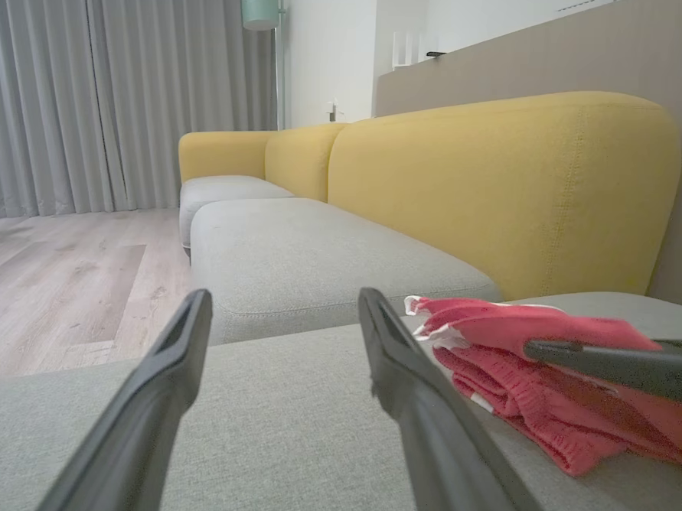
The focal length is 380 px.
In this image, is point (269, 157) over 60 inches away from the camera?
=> Yep
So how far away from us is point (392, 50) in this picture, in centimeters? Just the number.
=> 184.6
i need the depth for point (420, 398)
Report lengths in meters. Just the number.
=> 0.077
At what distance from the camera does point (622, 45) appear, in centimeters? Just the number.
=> 89.0
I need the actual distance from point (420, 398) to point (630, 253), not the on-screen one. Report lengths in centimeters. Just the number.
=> 87.8
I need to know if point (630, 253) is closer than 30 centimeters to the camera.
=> Nope
